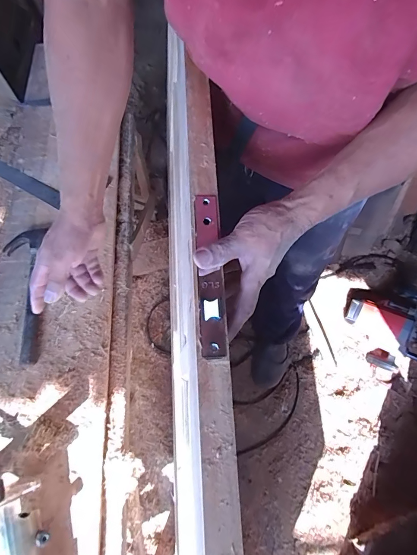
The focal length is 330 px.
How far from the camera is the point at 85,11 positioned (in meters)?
0.323

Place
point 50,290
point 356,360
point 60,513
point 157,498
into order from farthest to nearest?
point 356,360 → point 157,498 → point 60,513 → point 50,290

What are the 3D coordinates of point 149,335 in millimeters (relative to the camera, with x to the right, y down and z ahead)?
(-203, 202, 1143)

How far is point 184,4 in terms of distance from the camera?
0.914 feet

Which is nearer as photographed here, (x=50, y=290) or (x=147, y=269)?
(x=50, y=290)

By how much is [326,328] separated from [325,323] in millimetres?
17

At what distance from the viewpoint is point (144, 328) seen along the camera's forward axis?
3.778 ft

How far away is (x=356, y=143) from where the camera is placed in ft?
1.074

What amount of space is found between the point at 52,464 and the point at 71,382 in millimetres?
139

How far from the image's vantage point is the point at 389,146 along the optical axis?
311mm

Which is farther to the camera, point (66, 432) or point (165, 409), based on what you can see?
point (165, 409)

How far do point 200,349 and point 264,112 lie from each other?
26.8cm

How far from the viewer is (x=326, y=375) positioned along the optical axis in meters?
1.130

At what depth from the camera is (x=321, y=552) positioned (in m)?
0.949

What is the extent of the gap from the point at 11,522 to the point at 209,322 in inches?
18.38

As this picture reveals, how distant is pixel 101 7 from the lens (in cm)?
32.6

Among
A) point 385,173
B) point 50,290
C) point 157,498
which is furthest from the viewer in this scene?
point 157,498

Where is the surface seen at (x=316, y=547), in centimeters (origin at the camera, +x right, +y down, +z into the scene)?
(31.2, 78.2, 95.7)

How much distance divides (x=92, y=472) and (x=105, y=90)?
60.3 centimetres

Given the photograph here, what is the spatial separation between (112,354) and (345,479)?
84.1 centimetres

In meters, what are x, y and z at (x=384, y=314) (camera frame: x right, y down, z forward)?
(0.587, 0.125, 1.106)

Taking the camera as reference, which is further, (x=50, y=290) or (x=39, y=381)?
(x=39, y=381)

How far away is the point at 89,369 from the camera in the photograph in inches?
25.25
